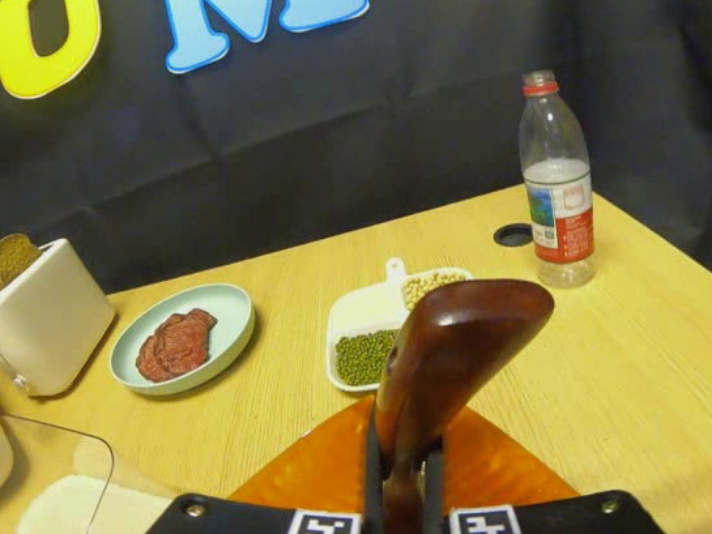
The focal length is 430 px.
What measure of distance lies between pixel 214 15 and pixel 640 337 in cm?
73.7

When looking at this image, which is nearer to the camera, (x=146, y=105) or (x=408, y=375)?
(x=408, y=375)

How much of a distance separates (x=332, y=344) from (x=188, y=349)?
0.173m

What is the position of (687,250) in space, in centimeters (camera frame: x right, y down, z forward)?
(56.1, -1.4, 55.2)

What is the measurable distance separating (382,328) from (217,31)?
563 millimetres

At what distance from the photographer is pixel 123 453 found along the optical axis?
33.0cm

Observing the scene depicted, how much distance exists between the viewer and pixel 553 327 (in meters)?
0.326

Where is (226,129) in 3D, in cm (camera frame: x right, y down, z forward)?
(-21.5, -24.5, 62.5)

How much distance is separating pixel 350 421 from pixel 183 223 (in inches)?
26.66

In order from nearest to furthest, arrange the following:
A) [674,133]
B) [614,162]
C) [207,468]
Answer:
[207,468] < [674,133] < [614,162]

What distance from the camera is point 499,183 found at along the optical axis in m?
0.662

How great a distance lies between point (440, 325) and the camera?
0.071m

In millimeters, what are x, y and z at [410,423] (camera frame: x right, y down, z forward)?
(12, 42, 92)

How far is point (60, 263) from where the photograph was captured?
48.9cm

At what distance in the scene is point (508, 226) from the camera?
0.496 m

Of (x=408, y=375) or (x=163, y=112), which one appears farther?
(x=163, y=112)

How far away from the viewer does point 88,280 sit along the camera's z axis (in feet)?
1.787

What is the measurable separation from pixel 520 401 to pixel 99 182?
766 millimetres

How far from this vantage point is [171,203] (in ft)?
2.257

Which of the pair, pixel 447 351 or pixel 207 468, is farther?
pixel 207 468

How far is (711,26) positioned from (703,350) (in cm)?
51.7

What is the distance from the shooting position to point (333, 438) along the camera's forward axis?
112mm

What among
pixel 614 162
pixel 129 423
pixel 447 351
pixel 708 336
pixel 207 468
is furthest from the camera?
pixel 614 162
